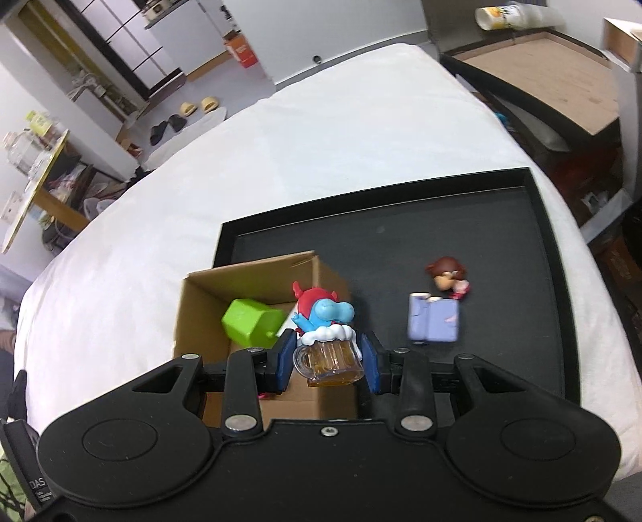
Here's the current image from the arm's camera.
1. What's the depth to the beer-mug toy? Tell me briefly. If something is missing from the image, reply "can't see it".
About 13 cm.
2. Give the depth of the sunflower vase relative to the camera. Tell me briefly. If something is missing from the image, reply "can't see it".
can't see it
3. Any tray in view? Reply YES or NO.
YES
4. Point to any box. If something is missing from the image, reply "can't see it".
<209, 297>
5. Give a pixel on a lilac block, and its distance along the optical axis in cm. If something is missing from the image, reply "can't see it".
<433, 323>, 24 cm
